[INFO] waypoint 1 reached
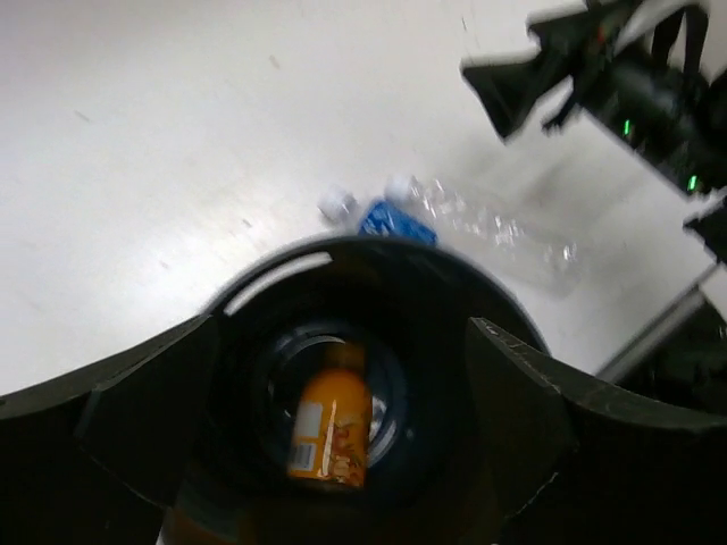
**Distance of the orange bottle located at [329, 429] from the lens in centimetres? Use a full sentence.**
Looking through the camera, the orange bottle located at [329, 429] is about 33.4 cm away.

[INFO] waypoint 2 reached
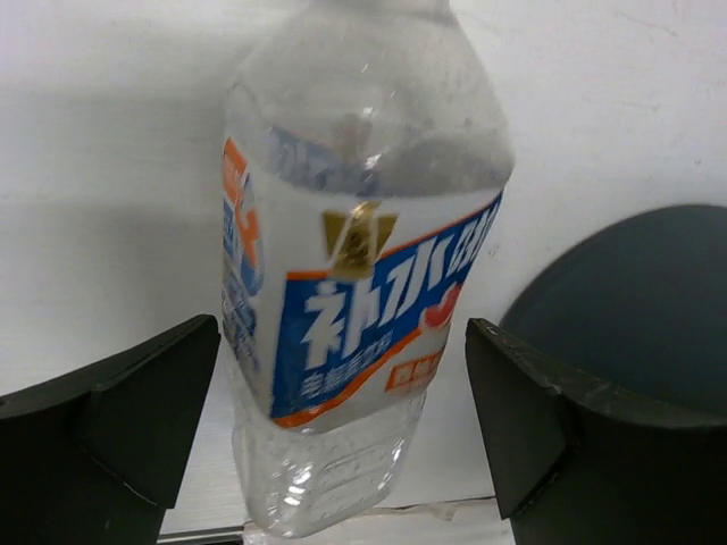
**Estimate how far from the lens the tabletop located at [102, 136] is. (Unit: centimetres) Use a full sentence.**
The depth of the tabletop located at [102, 136] is 13.6 cm.

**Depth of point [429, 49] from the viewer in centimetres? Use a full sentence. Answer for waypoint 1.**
The picture puts point [429, 49] at a depth of 52.3 cm.

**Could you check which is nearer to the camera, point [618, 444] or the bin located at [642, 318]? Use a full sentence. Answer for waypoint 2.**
Depth-wise, of point [618, 444] and the bin located at [642, 318], the nearer is point [618, 444].

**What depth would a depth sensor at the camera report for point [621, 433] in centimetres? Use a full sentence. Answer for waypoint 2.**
Relative to the camera, point [621, 433] sits at a depth of 6.0 cm.

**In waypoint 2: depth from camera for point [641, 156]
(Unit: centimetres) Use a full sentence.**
Point [641, 156] sits 17.5 cm from the camera.

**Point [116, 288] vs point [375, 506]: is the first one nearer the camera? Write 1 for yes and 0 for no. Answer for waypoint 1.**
0

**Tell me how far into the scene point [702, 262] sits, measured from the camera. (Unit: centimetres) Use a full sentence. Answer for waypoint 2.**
From the look of it, point [702, 262] is 16.2 cm from the camera.

